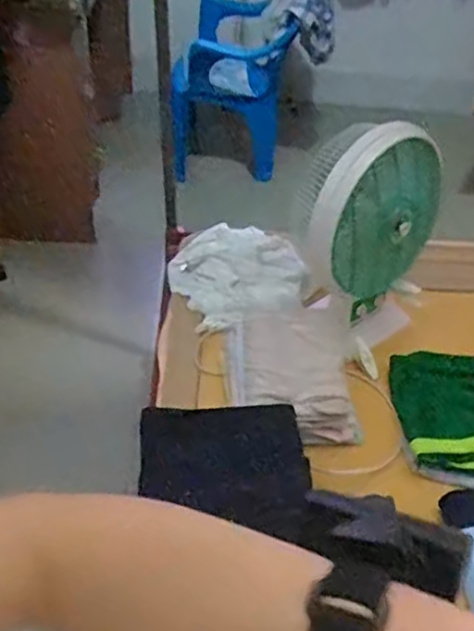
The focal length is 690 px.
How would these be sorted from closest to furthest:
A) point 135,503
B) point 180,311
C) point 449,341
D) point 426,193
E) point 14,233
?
point 135,503 < point 426,193 < point 180,311 < point 449,341 < point 14,233

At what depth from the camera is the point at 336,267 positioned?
118.4 centimetres

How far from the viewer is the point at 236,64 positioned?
97.59 inches

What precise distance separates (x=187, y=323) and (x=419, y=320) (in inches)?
20.56

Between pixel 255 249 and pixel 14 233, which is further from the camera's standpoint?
pixel 14 233

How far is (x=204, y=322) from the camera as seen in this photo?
1.29m

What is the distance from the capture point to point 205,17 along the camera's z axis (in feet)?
9.00

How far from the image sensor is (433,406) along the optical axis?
111.9cm

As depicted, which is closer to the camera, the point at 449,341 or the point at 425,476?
the point at 425,476

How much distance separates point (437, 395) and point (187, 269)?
1.868ft

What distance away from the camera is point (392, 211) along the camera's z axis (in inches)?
44.64

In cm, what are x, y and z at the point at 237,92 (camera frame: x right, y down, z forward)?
(0.4, -82.1, 259.7)

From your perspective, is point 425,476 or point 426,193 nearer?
point 425,476

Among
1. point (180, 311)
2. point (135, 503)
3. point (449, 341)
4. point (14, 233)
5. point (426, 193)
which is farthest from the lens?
point (14, 233)

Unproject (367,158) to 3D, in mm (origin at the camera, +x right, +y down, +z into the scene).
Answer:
(203, -242, 1069)

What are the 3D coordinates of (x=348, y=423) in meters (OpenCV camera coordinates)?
(0.180, 0.174, 1.091)

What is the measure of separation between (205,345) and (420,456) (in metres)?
0.46

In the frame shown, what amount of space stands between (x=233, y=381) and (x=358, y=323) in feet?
0.95

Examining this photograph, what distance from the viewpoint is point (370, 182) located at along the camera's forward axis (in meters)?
1.09

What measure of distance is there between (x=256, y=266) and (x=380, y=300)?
26.4 centimetres

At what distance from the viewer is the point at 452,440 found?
1.08m

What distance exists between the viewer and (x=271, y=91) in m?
2.69

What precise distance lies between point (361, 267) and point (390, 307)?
122 millimetres
